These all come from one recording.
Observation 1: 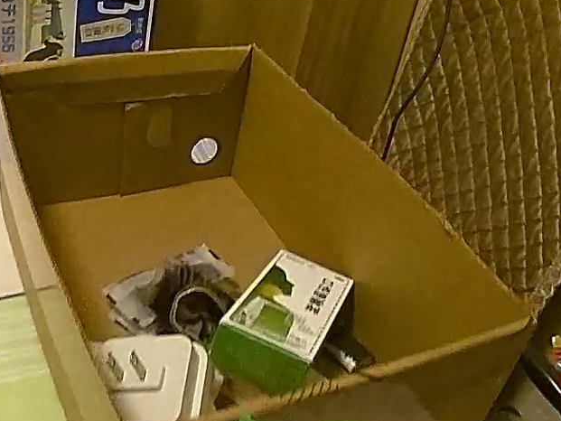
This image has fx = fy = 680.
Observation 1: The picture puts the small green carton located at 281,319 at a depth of 15 inches.
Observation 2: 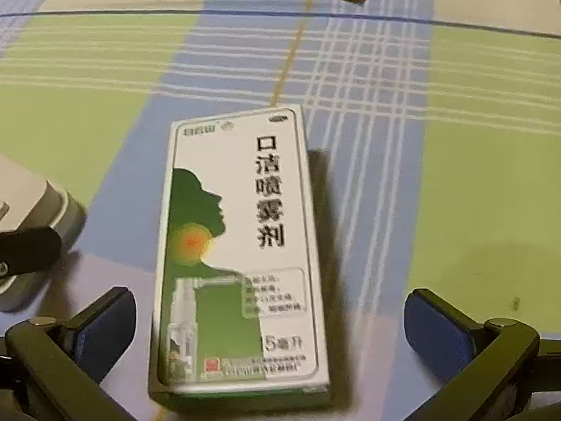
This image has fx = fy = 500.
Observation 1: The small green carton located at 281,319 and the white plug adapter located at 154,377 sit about 4 inches from each other.
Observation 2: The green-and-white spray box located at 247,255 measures 2 inches across.
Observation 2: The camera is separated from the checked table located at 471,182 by 8 inches.
